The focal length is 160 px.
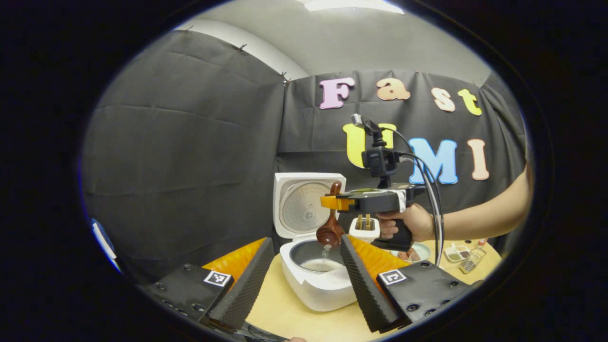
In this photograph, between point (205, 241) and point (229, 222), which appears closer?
point (205, 241)

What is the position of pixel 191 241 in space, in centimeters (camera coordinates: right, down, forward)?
(-65.0, 44.3, 59.9)

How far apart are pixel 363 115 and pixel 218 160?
3.447ft

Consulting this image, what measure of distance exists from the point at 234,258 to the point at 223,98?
1059 mm

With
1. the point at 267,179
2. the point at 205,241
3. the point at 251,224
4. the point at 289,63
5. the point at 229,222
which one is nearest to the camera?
the point at 205,241

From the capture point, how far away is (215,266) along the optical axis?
0.08 metres

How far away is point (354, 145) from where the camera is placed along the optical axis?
0.99 meters

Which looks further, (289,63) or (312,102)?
(289,63)

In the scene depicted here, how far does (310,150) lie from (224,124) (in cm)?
65.4

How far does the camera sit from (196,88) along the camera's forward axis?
60.4 cm

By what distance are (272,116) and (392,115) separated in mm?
945

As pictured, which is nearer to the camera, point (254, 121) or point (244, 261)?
point (244, 261)

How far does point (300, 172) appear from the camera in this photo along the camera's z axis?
113.2 cm

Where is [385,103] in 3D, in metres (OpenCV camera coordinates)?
(0.613, -0.593, 0.915)

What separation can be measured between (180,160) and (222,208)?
16.45 inches

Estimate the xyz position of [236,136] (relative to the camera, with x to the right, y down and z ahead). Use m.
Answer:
(-0.454, -0.273, 0.905)

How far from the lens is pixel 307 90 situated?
1203 mm

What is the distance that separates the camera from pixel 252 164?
101.8 cm

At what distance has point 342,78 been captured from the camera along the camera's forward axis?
1067 mm

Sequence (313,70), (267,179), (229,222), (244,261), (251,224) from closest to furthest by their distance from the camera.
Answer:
(244,261)
(229,222)
(251,224)
(267,179)
(313,70)

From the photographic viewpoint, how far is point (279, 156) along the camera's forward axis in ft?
3.98

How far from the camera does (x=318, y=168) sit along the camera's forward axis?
1085 millimetres

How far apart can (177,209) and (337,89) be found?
1497mm
